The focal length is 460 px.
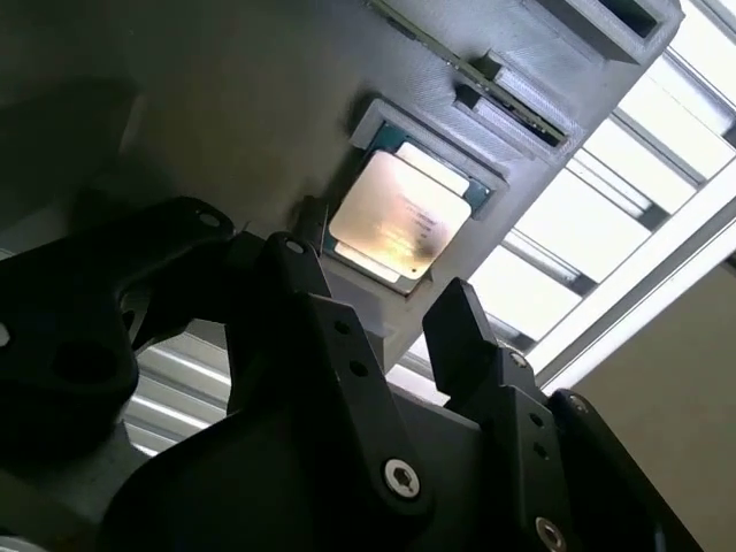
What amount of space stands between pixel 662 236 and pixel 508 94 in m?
0.11

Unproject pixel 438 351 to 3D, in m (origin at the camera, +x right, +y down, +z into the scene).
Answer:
(0.023, 0.024, 0.146)

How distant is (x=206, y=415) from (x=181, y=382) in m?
0.03

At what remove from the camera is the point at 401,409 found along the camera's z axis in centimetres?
8.3

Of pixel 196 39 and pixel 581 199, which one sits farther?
pixel 581 199

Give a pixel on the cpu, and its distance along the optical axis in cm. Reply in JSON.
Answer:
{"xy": [397, 212], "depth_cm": 16.3}

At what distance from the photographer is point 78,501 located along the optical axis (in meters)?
0.05

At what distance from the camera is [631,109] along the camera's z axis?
16.6 cm

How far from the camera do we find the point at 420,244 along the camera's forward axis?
0.17 meters

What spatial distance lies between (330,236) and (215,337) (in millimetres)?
86

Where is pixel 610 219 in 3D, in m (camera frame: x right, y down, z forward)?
(0.102, -0.023, 0.189)

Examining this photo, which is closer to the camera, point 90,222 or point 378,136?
point 378,136

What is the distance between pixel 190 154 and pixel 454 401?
0.13 meters

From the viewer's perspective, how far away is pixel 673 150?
0.17 m

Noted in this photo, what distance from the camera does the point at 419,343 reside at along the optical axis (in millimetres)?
222

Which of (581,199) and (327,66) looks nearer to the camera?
(327,66)

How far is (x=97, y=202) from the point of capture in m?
0.18

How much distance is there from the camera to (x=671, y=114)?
167 millimetres
